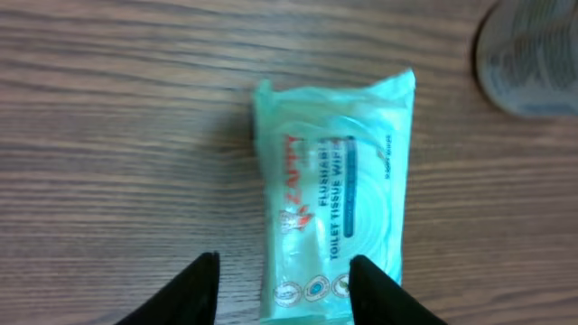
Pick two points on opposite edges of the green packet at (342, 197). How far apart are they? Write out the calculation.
Physical size ≈ 6.8 cm
Edges: (265, 197), (404, 197)
Apparent size = 404 − 265 = 139 px
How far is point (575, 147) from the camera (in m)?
0.17
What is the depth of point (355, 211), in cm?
13.3
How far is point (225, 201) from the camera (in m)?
0.15
